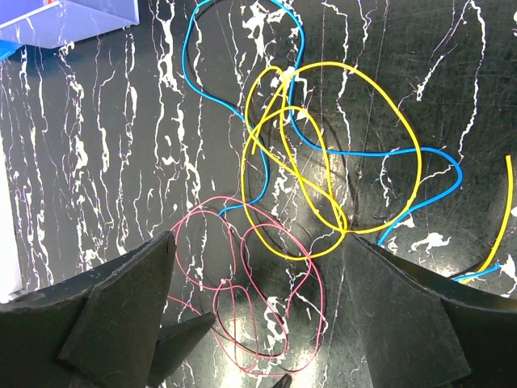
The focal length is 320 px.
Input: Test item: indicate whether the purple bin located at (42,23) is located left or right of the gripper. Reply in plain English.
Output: Left!
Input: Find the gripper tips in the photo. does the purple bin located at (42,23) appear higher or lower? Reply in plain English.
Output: In the photo, the purple bin located at (42,23) appears higher than the gripper tips.
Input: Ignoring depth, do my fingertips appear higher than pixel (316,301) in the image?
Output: Yes.
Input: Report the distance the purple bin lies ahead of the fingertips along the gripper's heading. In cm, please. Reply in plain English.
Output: That'd be 24.0 cm.
